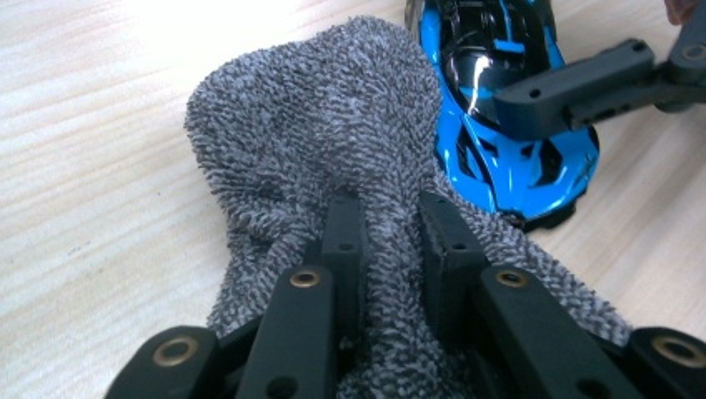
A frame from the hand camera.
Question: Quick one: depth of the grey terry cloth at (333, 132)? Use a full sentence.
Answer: The grey terry cloth at (333, 132) is at a depth of 8.7 cm.

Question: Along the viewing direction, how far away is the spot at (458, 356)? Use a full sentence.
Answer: In camera coordinates, the spot at (458, 356) has a depth of 7.5 cm.

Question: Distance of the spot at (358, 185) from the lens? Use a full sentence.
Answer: The distance between the lens and the spot at (358, 185) is 8.5 cm.

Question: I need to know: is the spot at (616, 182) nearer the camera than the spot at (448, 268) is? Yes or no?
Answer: no

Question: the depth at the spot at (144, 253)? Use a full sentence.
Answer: In this image, the depth of the spot at (144, 253) is roughly 11.6 cm.

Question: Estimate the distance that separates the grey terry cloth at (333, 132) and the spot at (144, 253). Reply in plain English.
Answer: Straight-line distance, the grey terry cloth at (333, 132) to the spot at (144, 253): 7.7 cm.

